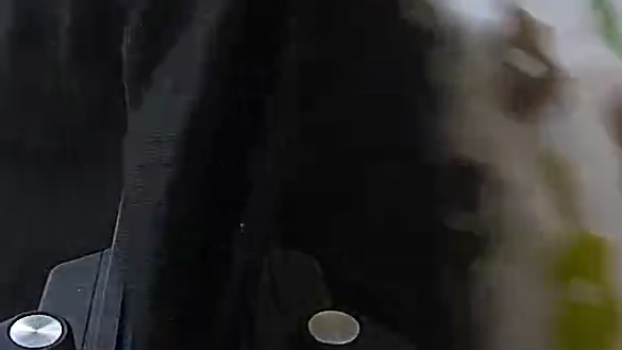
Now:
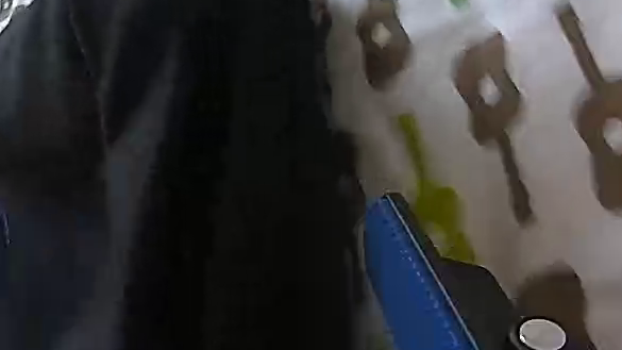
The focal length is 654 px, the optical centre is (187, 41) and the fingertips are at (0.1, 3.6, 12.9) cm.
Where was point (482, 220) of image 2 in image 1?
out of view
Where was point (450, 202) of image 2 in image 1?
[601, 255]
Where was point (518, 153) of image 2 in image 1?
out of view
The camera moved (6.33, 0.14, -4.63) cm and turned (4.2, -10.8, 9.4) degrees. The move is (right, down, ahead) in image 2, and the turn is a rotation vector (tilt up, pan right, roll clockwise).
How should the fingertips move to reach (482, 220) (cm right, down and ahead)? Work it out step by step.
Same point in image 1: out of view, so can't triangulate
Depth ≈ 13.7 cm
Right of the camera ≈ 6.8 cm
Down from the camera ≈ 4.2 cm
From the fingertips = (right, down, depth) - fingertips = (6.8, 4.2, 13.7) - (0.1, 3.6, 12.9) = (6.7, 0.6, 0.8) cm
Is that point where the fingertips would close? no
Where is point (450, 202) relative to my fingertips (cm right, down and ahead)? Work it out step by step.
Same point in image 1: (601, 255)
Lens distortion: too large to triangulate
Depth ≈ 14.6 cm
Right of the camera ≈ 6.4 cm
Down from the camera ≈ 3.9 cm
From the fingertips = (right, down, depth) - fingertips = (6.4, 3.9, 14.6) - (0.1, 3.6, 12.9) = (6.3, 0.3, 1.7) cm
Is that point where the fingertips would close? no
